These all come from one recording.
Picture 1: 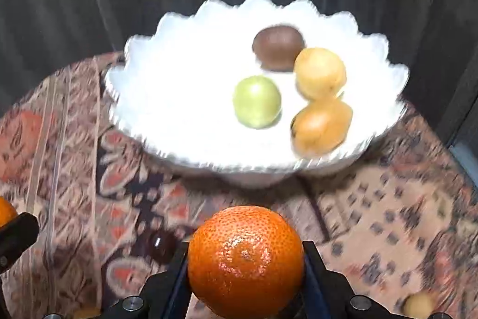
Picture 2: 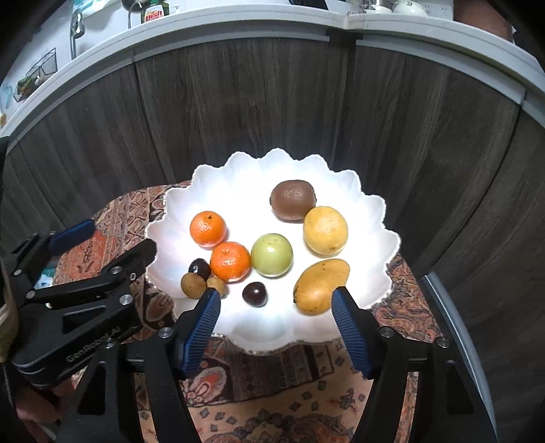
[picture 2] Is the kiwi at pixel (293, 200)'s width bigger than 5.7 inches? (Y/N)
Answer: N
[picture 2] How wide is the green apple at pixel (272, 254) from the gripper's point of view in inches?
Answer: 1.8 inches
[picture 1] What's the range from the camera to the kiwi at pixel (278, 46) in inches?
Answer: 11.4 inches
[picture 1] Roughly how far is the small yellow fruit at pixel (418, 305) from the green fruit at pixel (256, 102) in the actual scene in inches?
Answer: 8.2 inches
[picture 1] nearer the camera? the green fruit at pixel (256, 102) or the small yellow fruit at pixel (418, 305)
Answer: the small yellow fruit
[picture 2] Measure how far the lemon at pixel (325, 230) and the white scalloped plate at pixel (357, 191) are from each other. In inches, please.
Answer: 3.4 inches
